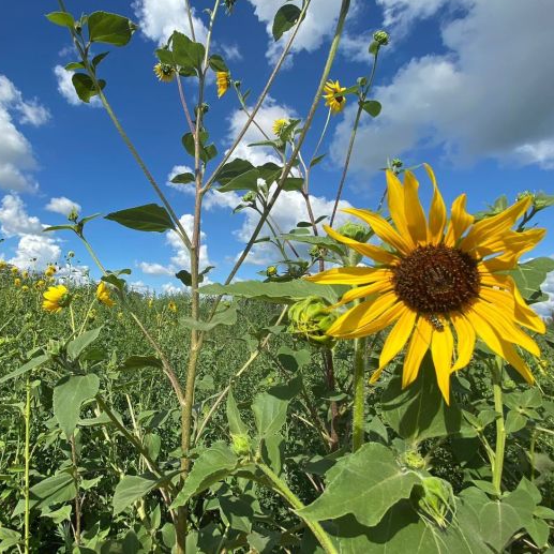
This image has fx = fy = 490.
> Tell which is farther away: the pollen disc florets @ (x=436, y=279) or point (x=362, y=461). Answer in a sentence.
That's the pollen disc florets @ (x=436, y=279).
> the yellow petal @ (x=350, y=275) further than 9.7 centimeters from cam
Yes
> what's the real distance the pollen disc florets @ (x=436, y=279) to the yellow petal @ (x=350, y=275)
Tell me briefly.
Best guess: 3.7 centimeters.
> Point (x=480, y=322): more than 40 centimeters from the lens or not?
No
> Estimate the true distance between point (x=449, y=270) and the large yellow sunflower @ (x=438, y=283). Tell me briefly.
roughly 0.7 centimeters
